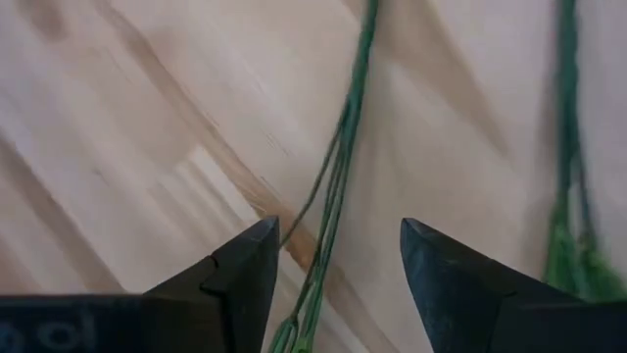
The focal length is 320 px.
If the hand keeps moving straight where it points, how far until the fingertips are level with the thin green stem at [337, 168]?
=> About 1.7 inches
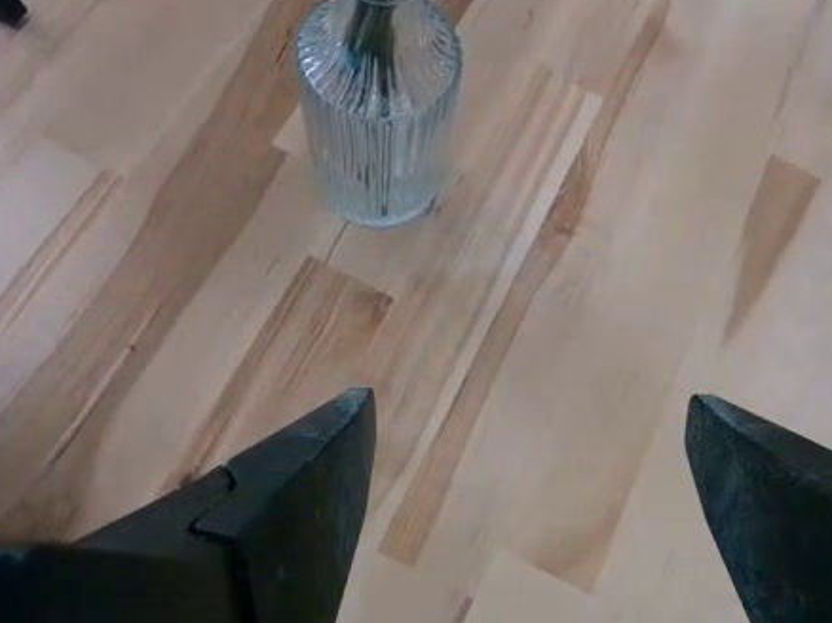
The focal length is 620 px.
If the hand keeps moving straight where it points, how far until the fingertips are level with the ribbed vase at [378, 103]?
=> About 5.0 inches
